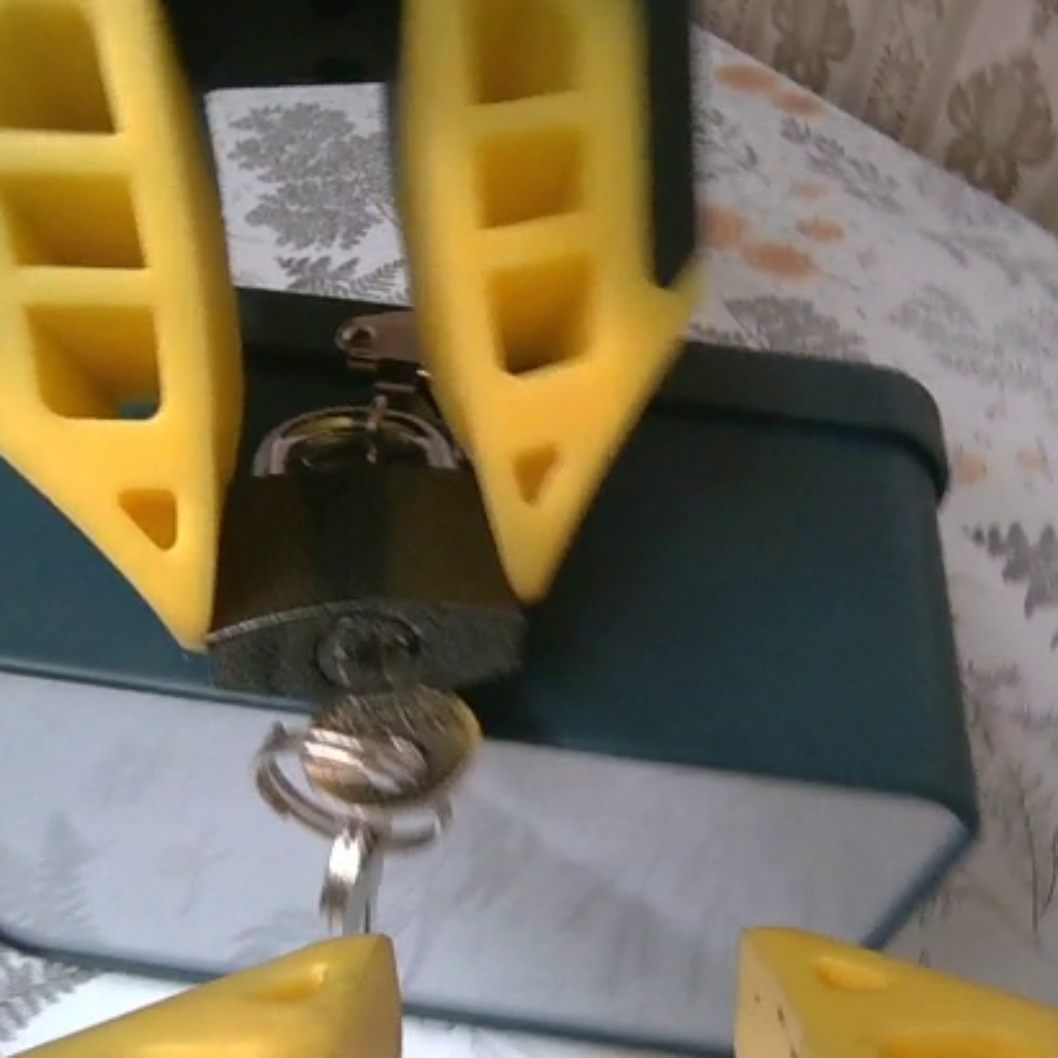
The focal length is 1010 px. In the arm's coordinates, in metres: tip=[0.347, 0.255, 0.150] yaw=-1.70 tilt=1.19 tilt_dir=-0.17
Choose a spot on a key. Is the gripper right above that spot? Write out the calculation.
Key: pixel (374, 742)
Where the gripper would land: below the image
Offset right in the image ≈ -0.019 m
Offset up in the image ≈ 0.017 m
Image right, in the arm's axes = (cos(yaw), sin(yaw)) = (cos(-1.70), sin(-1.70)) = (-0.129, -0.992)
Image up, in the arm's axes = (-sin(yaw), cos(yaw)) = (0.992, -0.129)
Move = offset right * image right + offset up * image up = -0.019 * (-0.129, -0.992) + 0.017 * (0.992, -0.129) = (0.019, 0.017) m
Target = tip + move = (0.347, 0.255) + (0.019, 0.017) = (0.366, 0.272) m
Length of the move = sqrt(0.019^2 + 0.017^2) = 0.025 m
Lined up (within 0.02 m)? 0.025 >= 0.02, so no
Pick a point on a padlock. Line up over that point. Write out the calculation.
Padlock: pixel (356, 598)
Where the gripper would land: below the image
Offset right in the image ≈ -0.022 m
Offset up in the image ≈ 0.030 m
Image right, in the arm's axes = (cos(yaw), sin(yaw)) = (cos(-1.70), sin(-1.70)) = (-0.129, -0.992)
Image up, in the arm's axes = (-sin(yaw), cos(yaw)) = (0.992, -0.129)
Move = offset right * image right + offset up * image up = -0.022 * (-0.129, -0.992) + 0.030 * (0.992, -0.129) = (0.033, 0.018) m
Target = tip + move = (0.347, 0.255) + (0.033, 0.018) = (0.380, 0.273) m
Length of the move = sqrt(0.033^2 + 0.018^2) = 0.038 m
Already lined up (within 0.02 m)? 0.038 >= 0.02, so no
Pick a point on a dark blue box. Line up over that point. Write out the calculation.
Dark blue box: pixel (755, 572)
Where the gripper would land: below the image
Offset right in the image ≈ 0.027 m
Offset up in the image ≈ 0.057 m
Image right, in the arm's axes = (cos(yaw), sin(yaw)) = (cos(-1.70), sin(-1.70)) = (-0.129, -0.992)
Image up, in the arm's axes = (-sin(yaw), cos(yaw)) = (0.992, -0.129)
Move = offset right * image right + offset up * image up = 0.027 * (-0.129, -0.992) + 0.057 * (0.992, -0.129) = (0.053, -0.034) m
Target = tip + move = (0.347, 0.255) + (0.053, -0.034) = (0.400, 0.221) m
Length of the move = sqrt(0.053^2 + (-0.034)^2) = 0.063 m
Already lined up (within 0.02 m)? 0.063 >= 0.02, so no
